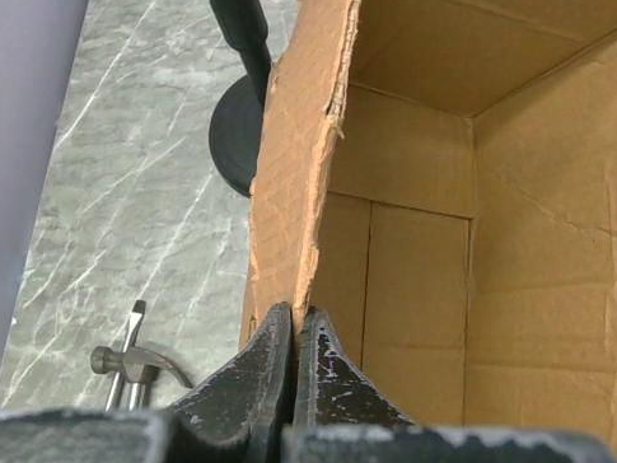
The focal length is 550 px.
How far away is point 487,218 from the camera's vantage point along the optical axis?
0.300 m

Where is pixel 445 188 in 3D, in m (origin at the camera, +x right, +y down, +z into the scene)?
(0.077, -0.024, 0.307)

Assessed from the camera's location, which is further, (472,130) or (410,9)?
(472,130)

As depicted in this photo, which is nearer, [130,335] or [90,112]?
[130,335]

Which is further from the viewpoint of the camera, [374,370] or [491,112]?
[491,112]

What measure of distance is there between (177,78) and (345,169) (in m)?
0.216

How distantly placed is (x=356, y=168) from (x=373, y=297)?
6.8 centimetres

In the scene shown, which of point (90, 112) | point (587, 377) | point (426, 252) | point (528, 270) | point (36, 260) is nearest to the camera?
point (587, 377)

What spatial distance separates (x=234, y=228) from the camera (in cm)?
39.1

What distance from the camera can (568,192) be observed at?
25.3 cm

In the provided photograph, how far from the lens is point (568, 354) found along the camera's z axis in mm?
239

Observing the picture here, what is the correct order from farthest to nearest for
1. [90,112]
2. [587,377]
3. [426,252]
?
[90,112] > [426,252] > [587,377]

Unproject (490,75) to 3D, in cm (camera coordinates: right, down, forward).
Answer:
(9.2, -7.8, 27.7)

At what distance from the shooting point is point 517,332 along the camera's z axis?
26.8cm

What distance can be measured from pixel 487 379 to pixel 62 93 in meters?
0.399

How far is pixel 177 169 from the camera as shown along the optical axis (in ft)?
1.360

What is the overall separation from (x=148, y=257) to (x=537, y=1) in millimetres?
290

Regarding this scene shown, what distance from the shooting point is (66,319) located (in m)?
0.385

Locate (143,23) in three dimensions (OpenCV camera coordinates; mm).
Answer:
(-138, -173, 469)

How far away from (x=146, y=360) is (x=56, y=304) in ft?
0.298

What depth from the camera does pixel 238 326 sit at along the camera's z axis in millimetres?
365

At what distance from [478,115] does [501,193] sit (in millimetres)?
51

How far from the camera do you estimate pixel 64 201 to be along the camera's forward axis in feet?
1.375
